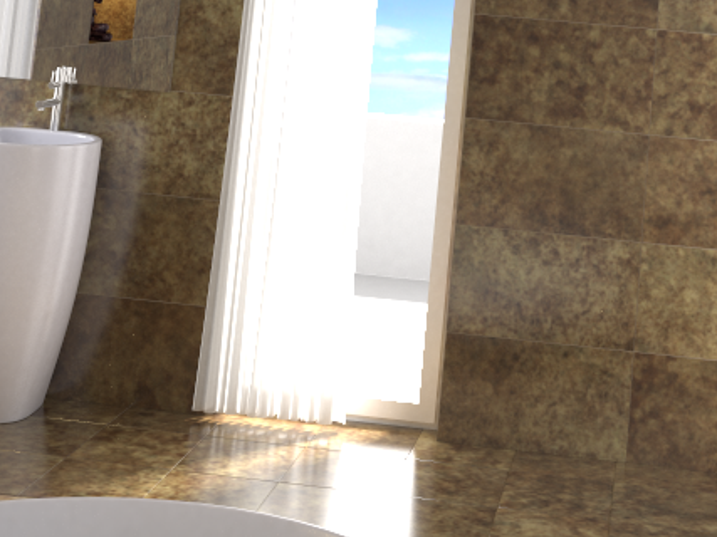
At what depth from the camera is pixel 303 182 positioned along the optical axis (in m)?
5.21

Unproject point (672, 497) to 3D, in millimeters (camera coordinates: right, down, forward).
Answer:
(987, 696, 4900)

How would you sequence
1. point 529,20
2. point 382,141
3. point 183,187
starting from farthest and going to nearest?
point 382,141 > point 183,187 > point 529,20

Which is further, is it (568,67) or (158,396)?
(158,396)

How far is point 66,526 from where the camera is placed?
4.03 meters

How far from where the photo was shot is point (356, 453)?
16.9 feet

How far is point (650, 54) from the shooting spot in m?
4.93

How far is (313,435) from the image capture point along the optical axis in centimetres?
531

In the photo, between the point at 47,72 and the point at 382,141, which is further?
the point at 382,141

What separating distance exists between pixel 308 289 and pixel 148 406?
0.69 m

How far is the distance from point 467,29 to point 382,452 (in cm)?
140

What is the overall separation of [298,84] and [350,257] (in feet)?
2.01

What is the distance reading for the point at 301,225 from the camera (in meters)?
5.23

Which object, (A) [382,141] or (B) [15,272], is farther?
(A) [382,141]

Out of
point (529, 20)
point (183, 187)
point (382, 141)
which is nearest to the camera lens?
point (529, 20)

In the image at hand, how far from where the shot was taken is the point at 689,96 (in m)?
4.93

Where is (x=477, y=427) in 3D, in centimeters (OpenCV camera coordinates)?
(41, 51, 528)

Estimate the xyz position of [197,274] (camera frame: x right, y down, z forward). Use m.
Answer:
(-0.55, 0.01, 5.39)

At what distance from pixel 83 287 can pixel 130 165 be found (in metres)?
0.44

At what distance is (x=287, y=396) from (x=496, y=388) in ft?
2.30

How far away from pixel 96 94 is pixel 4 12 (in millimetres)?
450

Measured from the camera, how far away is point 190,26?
17.2ft

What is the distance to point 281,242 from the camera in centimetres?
526
